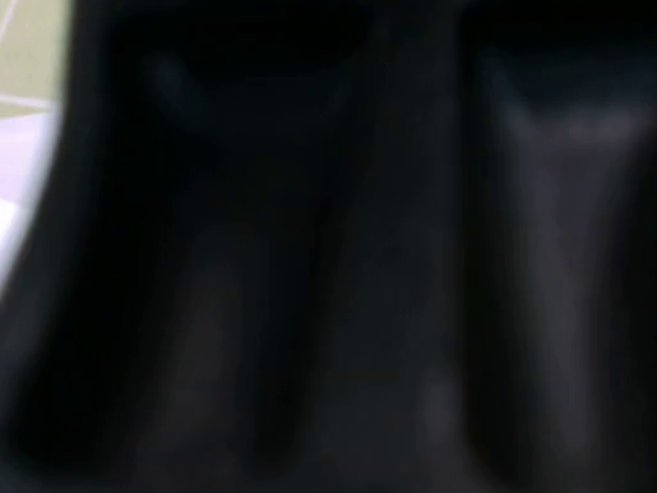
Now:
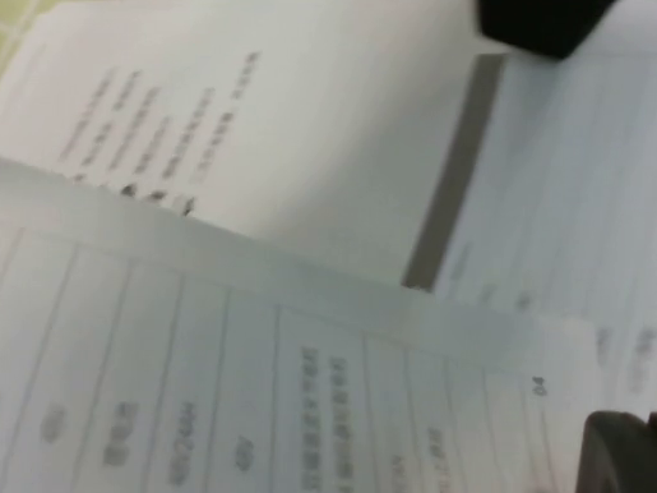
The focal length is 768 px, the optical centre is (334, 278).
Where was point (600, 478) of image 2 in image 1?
on the gripper
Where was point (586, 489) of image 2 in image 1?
on the gripper
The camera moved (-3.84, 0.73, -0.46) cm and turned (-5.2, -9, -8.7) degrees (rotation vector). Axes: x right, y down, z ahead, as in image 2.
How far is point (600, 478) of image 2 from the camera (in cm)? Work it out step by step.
Same point in image 1: it moves with the camera, so can't triangulate
Depth ≈ 10.1 cm
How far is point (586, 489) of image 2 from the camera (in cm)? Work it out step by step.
Same point in image 1: it moves with the camera, so can't triangulate
Depth ≈ 11.0 cm
